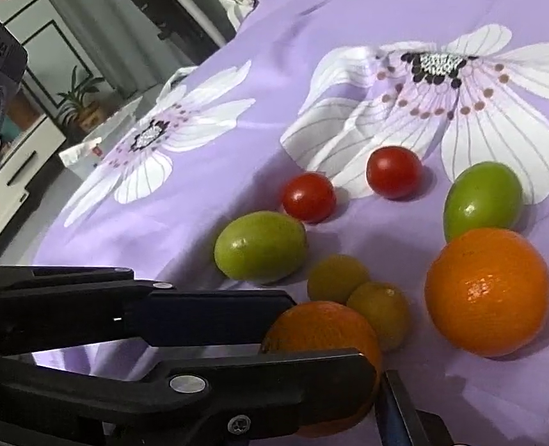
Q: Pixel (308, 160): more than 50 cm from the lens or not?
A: No.
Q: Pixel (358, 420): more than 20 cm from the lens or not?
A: No.
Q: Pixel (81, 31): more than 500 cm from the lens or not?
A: No.
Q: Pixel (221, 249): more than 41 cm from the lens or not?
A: No.
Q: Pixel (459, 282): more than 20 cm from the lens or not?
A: No.
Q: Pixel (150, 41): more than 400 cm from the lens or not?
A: No.
